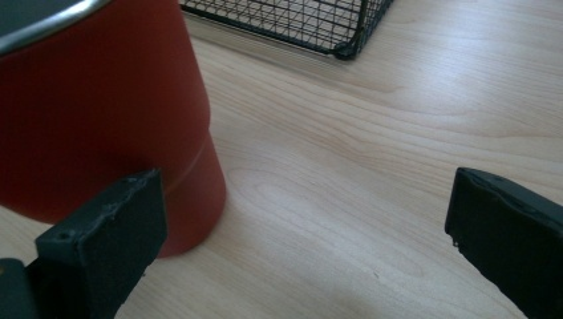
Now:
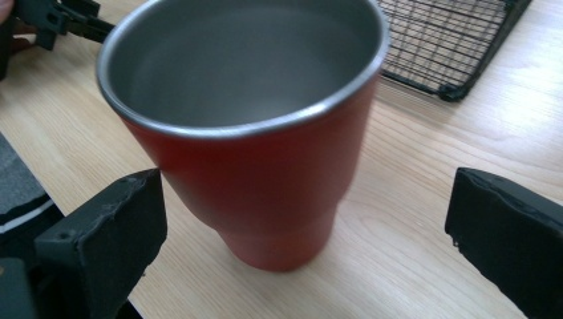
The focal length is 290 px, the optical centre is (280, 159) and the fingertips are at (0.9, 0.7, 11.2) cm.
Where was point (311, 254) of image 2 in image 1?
[204, 231]
